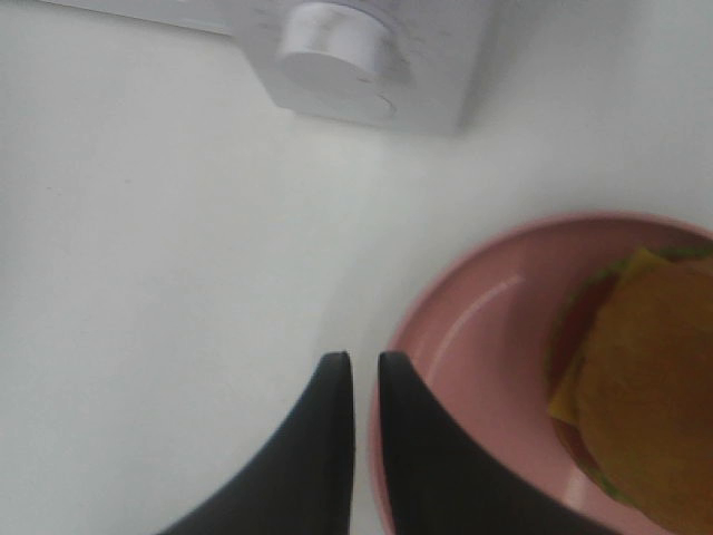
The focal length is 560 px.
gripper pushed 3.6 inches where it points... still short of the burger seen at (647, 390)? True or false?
false
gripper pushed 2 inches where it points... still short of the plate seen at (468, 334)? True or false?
true
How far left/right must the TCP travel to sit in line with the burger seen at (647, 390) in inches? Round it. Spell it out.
four inches to the right
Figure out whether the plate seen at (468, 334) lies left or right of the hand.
right
